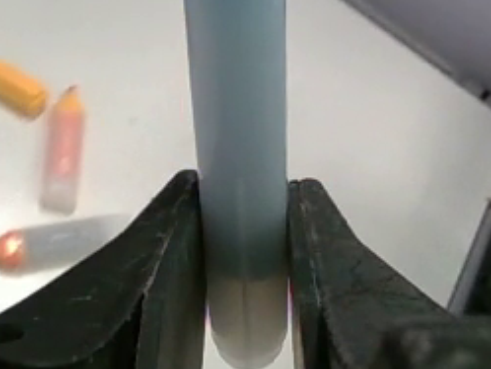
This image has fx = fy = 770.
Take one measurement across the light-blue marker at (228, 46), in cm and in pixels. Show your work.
Actual size ≈ 1.3 cm
Opposite edges: (191, 46), (285, 46)
Size in the image = 285 - 191 = 94 px
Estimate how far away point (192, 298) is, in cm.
8.6
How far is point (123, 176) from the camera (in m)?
0.55
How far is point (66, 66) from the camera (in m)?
0.59
